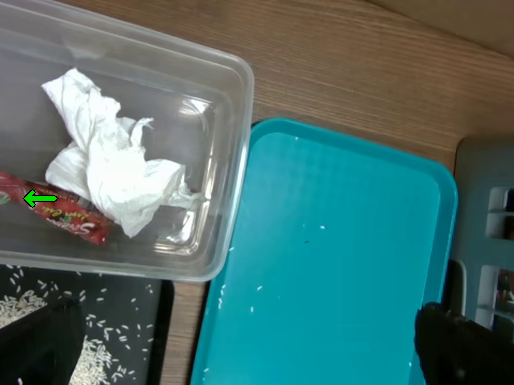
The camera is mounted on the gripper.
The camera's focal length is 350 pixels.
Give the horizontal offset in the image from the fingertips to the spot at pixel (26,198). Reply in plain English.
Looks like 7.6 inches left.

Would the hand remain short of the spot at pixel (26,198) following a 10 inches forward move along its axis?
No

